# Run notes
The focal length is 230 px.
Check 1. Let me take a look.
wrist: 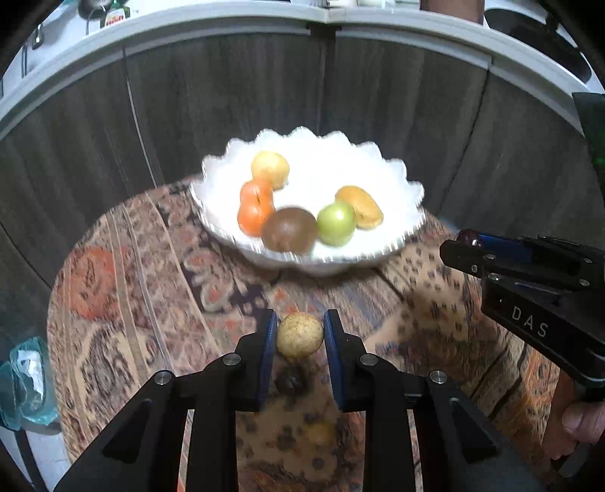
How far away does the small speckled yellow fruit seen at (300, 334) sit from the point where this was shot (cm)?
~11.1 cm
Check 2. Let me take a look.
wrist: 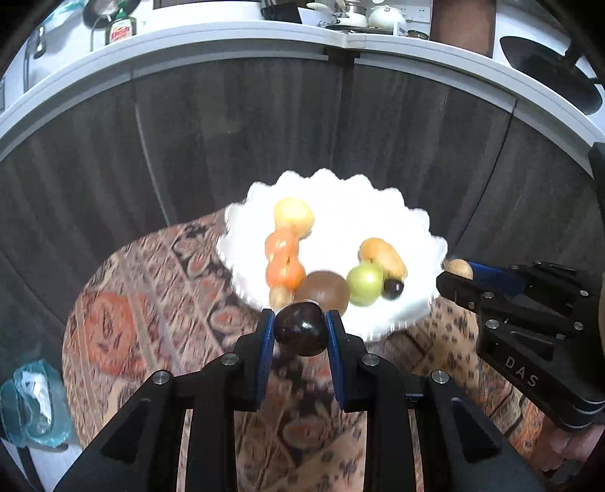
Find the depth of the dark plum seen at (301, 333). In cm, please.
~10.6 cm
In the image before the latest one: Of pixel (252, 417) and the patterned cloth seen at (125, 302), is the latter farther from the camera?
yes
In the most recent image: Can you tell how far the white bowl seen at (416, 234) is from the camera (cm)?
~30.5 cm
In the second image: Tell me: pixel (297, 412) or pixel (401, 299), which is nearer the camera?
pixel (297, 412)
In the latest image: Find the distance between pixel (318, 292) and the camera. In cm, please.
~22.2 cm
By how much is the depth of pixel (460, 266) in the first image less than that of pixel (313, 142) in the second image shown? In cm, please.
39.5 cm
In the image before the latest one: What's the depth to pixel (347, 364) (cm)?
~7.4 cm
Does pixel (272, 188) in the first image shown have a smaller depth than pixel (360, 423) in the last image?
no
